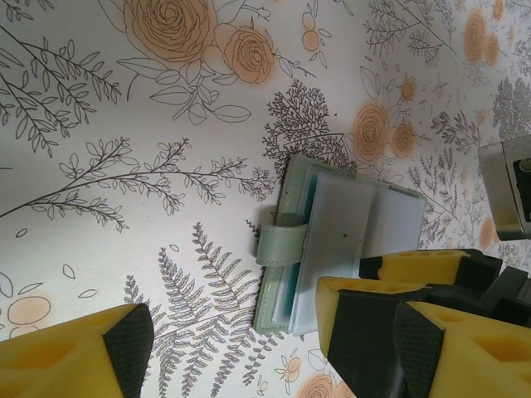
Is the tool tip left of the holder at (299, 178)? Yes
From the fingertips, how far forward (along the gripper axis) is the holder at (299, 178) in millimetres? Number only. 101
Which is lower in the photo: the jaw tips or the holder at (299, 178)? The jaw tips
